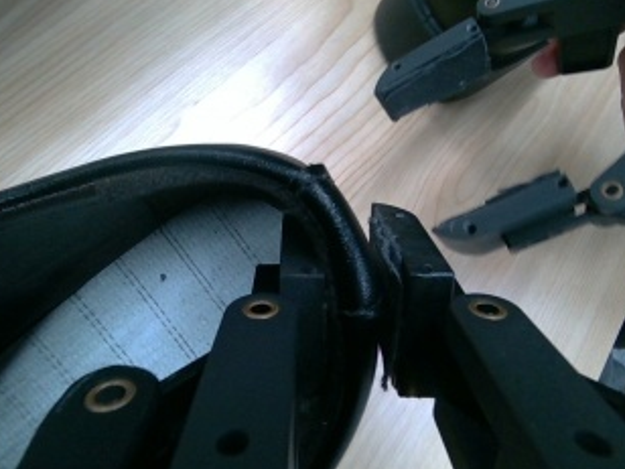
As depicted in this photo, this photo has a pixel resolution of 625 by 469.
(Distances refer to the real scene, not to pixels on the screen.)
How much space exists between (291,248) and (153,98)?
0.15 metres

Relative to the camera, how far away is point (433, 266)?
0.08 meters

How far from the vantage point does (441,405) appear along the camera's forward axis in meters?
0.08

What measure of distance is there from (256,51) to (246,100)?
0.03 meters

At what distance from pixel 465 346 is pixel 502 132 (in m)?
0.23

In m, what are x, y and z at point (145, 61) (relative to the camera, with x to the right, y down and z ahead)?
(-0.078, -0.081, 0.204)

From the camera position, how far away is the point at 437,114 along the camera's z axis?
25.6 cm

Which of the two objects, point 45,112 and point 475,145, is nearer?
point 45,112

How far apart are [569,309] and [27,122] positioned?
291 mm

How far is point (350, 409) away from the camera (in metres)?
0.08

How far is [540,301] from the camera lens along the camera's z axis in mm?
249

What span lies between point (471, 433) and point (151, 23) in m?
0.22

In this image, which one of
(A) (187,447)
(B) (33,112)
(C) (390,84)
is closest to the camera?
(A) (187,447)

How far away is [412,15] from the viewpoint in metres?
0.23

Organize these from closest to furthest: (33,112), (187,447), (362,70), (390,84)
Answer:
(187,447)
(390,84)
(33,112)
(362,70)

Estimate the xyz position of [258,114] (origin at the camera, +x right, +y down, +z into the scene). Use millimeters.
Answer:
(-27, -59, 217)

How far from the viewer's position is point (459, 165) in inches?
9.93

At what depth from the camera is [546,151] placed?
280mm

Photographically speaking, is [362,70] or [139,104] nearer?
[139,104]

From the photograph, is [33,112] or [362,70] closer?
[33,112]

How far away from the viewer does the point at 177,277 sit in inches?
6.98

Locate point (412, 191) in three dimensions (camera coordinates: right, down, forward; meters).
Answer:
(0.054, -0.023, 0.237)

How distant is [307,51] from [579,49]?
12.7cm
